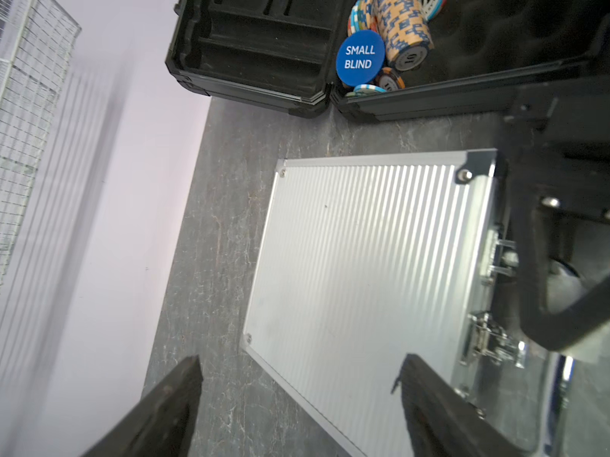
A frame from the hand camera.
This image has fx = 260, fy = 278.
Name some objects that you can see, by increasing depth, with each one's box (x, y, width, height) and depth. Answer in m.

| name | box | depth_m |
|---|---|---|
| silver aluminum case | [241, 150, 261, 307] | 0.219 |
| poker chip | [375, 67, 30, 24] | 0.252 |
| poker chip | [353, 84, 34, 12] | 0.255 |
| poker chip | [336, 30, 49, 57] | 0.257 |

